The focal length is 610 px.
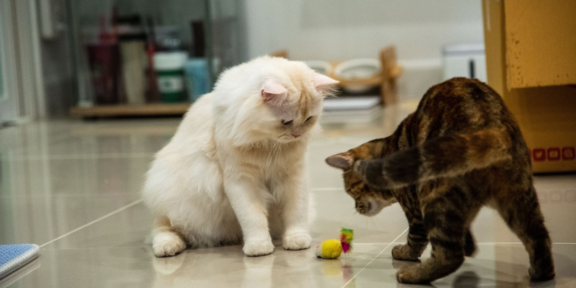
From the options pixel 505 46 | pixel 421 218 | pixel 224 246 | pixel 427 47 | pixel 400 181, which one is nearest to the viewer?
pixel 400 181

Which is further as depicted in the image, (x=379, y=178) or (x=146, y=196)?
(x=146, y=196)

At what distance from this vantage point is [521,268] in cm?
162

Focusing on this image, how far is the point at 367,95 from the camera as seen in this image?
5.36 meters

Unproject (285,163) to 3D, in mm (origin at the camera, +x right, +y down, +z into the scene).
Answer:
(-7, 59, 1837)

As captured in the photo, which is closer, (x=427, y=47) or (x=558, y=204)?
(x=558, y=204)

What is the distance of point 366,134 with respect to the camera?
3.87 m

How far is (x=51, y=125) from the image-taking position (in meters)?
5.38

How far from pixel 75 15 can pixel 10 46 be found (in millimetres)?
644

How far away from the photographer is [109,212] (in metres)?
2.56

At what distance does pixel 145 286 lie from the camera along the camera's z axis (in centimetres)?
165

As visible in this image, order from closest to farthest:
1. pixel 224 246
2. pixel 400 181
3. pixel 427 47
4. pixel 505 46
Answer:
pixel 400 181
pixel 224 246
pixel 505 46
pixel 427 47

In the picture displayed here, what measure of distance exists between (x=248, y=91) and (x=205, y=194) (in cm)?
38

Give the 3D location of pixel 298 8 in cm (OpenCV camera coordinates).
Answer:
(10, -122, 553)

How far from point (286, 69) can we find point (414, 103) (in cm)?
344

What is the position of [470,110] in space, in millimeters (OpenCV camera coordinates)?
(427, -79, 1439)

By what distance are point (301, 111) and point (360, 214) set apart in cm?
59

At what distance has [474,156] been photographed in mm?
1336

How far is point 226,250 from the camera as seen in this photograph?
1.94m

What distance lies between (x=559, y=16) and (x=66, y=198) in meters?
2.22

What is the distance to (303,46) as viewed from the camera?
5.58m

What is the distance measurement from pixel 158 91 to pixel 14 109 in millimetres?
1337

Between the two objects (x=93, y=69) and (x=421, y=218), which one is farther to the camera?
(x=93, y=69)
